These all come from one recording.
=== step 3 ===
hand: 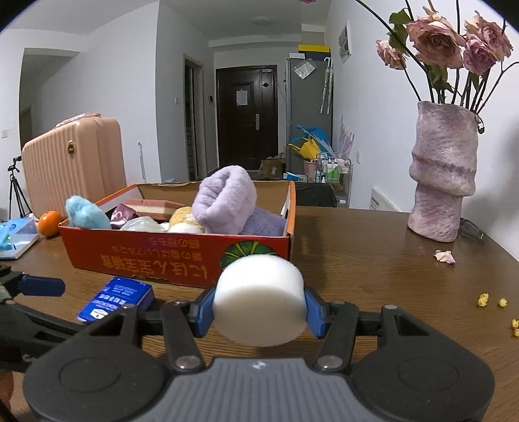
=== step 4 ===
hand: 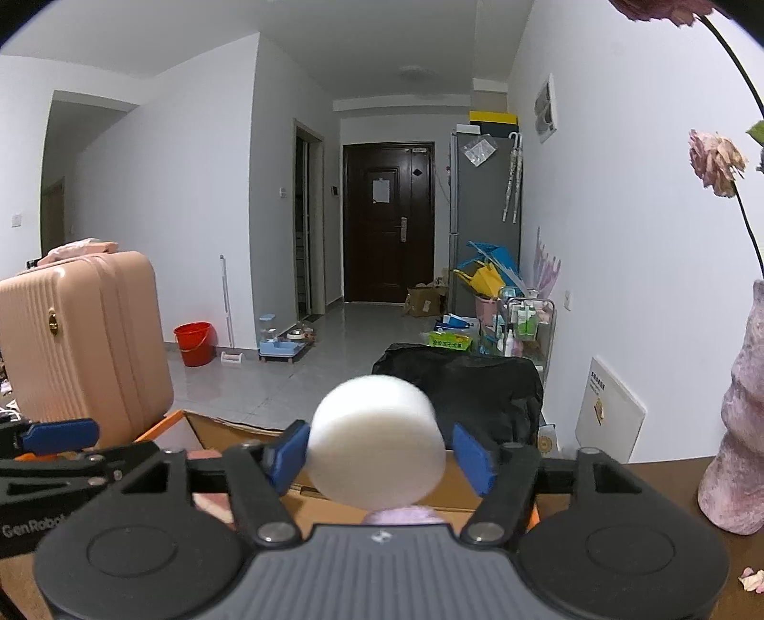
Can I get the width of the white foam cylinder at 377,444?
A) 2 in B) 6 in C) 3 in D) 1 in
A) 2 in
